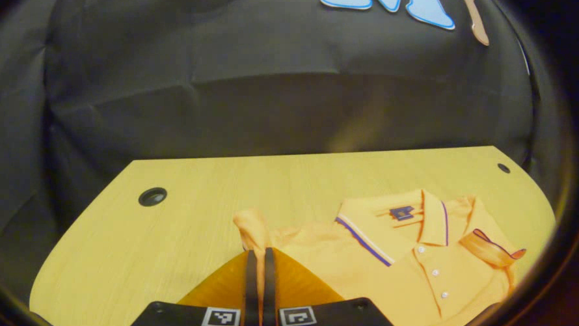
Tell me the distance from the camera to pixel x=121, y=110. I need it in inches. Round it. -> 16
Tell me the distance from the camera to the table near x=122, y=257. I need it in inches. Round it. -> 7
Tell me the distance from the camera to pixel x=278, y=138. I need it in inches. Round it. -> 18
Tell me the distance from the camera to pixel x=107, y=73. I need it in inches. Round it. -> 13
Tell me the distance from the camera to pixel x=197, y=198. I need it in inches. Round it. -> 12
Tell me the distance from the camera to pixel x=414, y=237. I need it in inches. Round it. -> 9
